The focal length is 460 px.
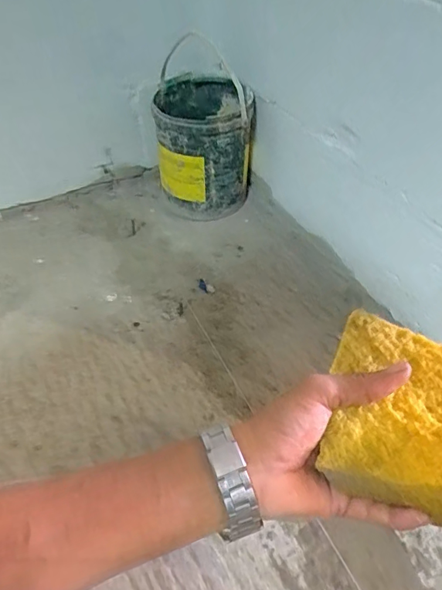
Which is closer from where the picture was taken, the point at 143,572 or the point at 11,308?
the point at 143,572

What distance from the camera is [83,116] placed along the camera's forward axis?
0.734 meters

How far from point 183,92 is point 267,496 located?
71.9cm

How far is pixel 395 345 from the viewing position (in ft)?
1.034

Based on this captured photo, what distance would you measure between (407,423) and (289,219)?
0.589 m

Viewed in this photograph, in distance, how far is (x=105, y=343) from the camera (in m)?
0.659

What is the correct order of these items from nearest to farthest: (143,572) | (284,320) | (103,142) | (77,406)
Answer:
(143,572)
(77,406)
(284,320)
(103,142)

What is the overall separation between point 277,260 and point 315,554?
17.53 inches

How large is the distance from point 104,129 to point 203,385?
0.493 meters

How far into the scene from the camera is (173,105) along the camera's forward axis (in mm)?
827

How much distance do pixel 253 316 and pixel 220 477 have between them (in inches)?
17.37

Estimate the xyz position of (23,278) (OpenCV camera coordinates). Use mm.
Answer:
(-327, -27, 763)

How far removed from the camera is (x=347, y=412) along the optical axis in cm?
29.2

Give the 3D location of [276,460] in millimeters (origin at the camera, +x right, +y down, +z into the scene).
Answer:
(33, 98, 274)

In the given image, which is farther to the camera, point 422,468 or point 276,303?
point 276,303

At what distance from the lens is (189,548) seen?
0.471 m

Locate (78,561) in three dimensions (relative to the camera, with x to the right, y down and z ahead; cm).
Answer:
(-7.8, 14.6, 25.3)

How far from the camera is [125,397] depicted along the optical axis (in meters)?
0.598

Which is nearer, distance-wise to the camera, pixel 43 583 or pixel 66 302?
pixel 43 583

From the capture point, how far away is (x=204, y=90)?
810mm

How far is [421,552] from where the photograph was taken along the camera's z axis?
0.469 m

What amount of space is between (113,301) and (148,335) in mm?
89

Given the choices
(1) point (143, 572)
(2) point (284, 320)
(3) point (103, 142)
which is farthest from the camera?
(3) point (103, 142)
